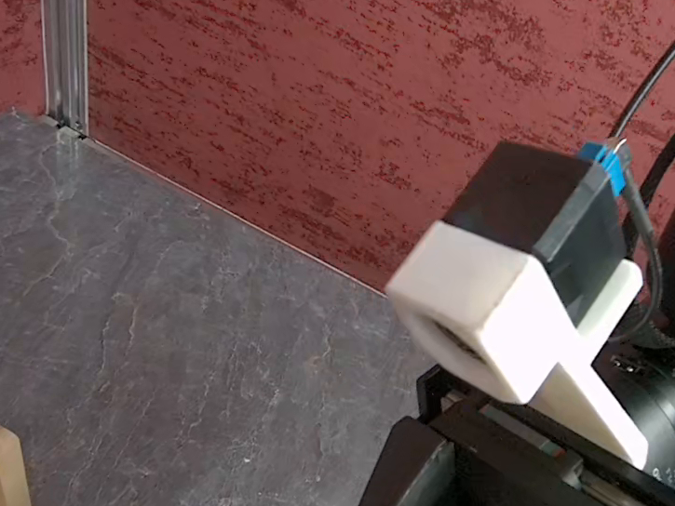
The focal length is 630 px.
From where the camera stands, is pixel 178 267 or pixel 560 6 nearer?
pixel 560 6

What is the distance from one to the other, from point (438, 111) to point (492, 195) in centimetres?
56.7

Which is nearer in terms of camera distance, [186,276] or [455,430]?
[455,430]

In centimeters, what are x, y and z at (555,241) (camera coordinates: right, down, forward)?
(4.4, -0.2, 12.5)

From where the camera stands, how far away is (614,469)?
0.166 meters

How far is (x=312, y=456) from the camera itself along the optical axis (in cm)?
56.0

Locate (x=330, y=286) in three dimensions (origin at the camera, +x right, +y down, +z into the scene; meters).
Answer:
(-0.006, 0.040, 0.738)

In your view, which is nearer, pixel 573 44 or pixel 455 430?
pixel 455 430

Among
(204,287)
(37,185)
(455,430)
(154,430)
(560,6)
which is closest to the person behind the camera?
(455,430)

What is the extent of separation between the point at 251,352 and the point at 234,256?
132 millimetres

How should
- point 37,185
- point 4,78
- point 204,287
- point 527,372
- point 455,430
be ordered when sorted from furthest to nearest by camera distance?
1. point 4,78
2. point 37,185
3. point 204,287
4. point 455,430
5. point 527,372

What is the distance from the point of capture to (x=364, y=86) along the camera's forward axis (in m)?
0.709

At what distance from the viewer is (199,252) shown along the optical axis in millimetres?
718

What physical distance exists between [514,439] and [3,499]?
306 mm

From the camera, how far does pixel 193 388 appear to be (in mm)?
582

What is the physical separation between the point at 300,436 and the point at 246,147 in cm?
36.7

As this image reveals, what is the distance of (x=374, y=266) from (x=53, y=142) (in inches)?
15.47

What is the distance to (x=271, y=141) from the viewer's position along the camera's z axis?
787 millimetres

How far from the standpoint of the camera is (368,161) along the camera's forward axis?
2.452ft

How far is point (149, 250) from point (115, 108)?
241 mm

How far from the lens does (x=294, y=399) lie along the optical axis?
1.978 feet

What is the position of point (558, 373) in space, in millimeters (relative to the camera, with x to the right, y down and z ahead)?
(53, 27, 144)

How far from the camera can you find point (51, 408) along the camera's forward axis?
532mm
